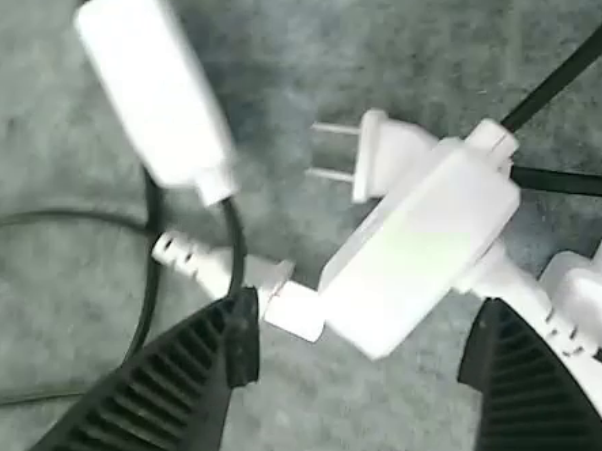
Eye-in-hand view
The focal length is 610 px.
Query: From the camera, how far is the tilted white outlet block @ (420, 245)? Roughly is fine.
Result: 5 inches.
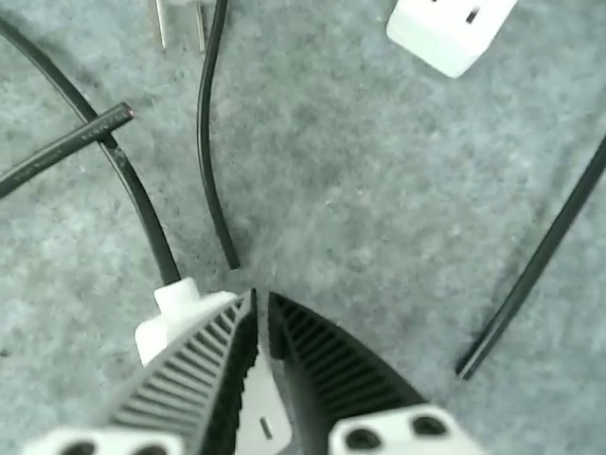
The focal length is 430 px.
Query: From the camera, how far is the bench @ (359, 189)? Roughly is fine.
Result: 6 inches.
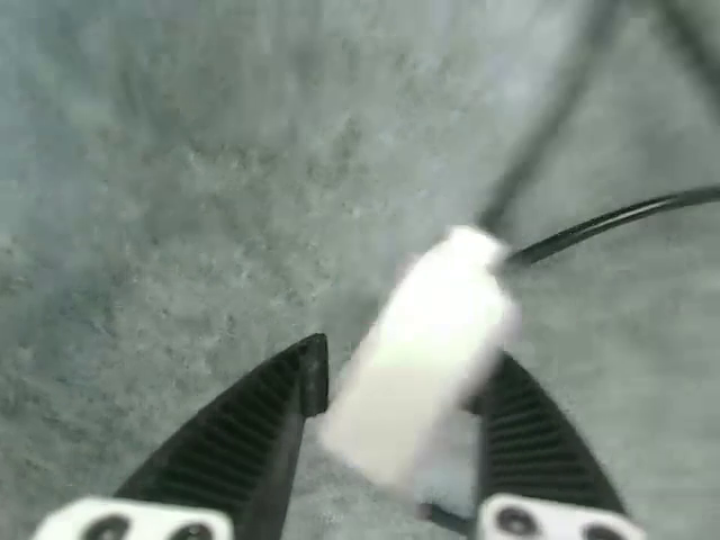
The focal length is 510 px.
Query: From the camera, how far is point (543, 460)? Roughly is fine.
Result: 3 inches.
